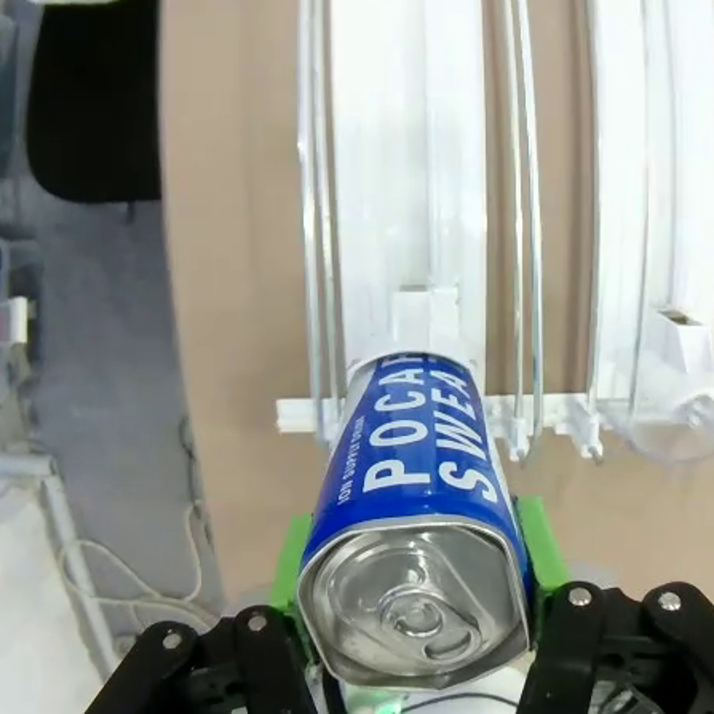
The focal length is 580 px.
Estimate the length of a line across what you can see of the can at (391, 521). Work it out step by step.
True size ≈ 4.2 cm
Endpoints: (313, 521), (516, 521)
Size in pixels = 516 − 313 = 203 px
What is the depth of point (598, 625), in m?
0.094
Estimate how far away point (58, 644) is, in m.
1.316
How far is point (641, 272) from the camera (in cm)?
24.9
